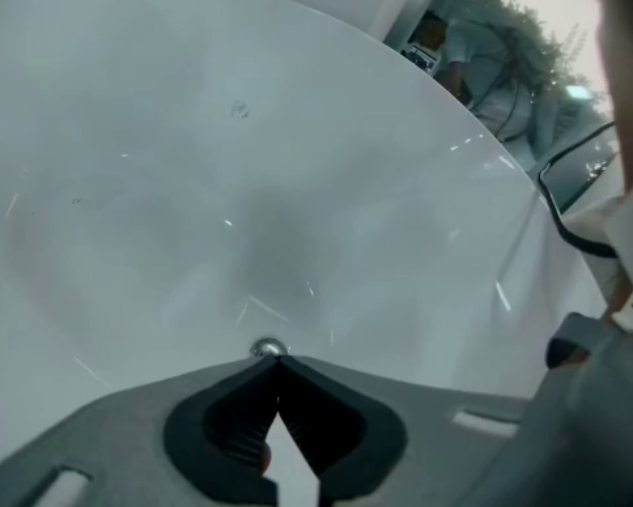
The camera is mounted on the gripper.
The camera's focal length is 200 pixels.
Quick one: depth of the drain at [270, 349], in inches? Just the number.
12.5
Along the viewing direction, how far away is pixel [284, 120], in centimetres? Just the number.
32.5
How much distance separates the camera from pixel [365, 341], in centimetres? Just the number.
34.4
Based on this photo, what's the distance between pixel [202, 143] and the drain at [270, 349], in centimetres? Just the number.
42.1
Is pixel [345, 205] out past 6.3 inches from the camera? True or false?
true
